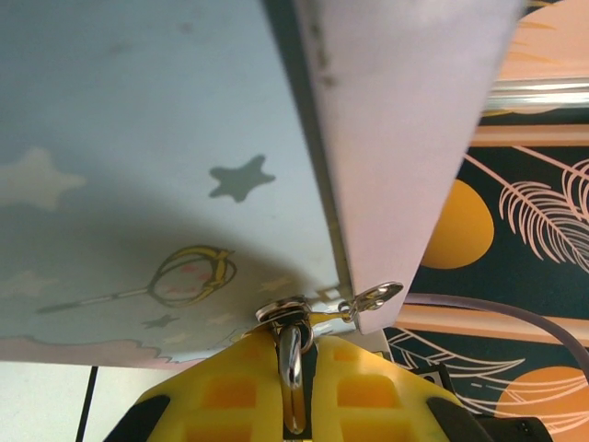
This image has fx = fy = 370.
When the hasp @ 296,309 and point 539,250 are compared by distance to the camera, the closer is the hasp @ 296,309.
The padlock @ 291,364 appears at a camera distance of 7 centimetres.
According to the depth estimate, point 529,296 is 61 centimetres from the camera.
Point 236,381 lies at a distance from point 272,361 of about 1 centimetre.
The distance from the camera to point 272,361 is 8 centimetres.
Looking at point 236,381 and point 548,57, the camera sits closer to point 236,381.
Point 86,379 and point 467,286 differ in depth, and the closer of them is point 86,379.
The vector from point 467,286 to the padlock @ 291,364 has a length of 65 centimetres.
